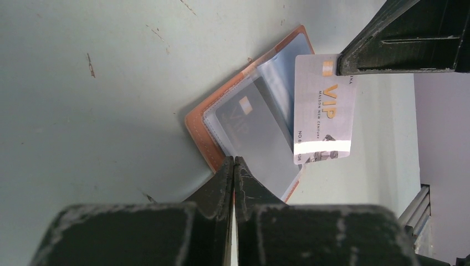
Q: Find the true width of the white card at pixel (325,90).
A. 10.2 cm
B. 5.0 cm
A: B. 5.0 cm
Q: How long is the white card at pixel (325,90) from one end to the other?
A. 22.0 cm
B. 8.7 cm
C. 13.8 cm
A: B. 8.7 cm
